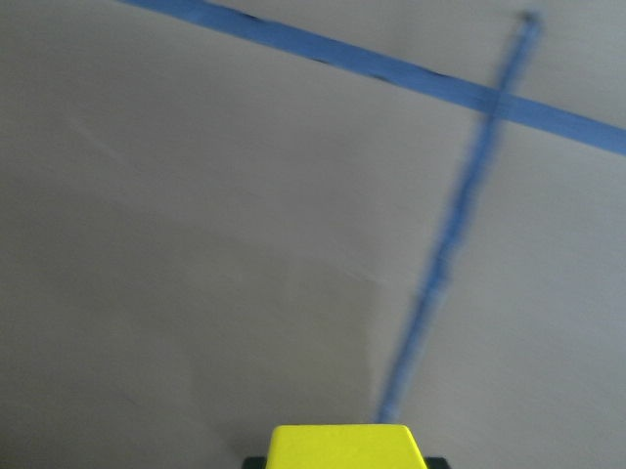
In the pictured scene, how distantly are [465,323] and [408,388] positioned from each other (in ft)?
0.117

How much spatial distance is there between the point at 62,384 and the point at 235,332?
75 mm

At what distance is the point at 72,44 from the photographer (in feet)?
0.584

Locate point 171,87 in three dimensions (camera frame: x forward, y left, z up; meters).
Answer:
(0.180, 0.056, 0.059)

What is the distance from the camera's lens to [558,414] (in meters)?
0.192

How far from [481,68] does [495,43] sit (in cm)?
1.1

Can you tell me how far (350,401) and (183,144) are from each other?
0.412ft

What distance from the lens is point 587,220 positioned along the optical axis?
7.32 inches

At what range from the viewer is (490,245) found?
0.186m

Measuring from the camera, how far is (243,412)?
18.9cm

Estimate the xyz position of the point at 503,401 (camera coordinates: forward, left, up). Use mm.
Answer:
(191, -80, -69)

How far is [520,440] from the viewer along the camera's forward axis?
19.2cm

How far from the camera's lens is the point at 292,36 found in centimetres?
17.9

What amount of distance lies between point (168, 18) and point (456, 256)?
149 millimetres

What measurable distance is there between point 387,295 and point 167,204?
9.6 cm

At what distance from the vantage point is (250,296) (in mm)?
186

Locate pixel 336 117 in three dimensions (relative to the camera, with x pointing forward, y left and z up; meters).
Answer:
(0.181, -0.009, 0.048)

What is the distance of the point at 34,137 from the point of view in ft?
0.591
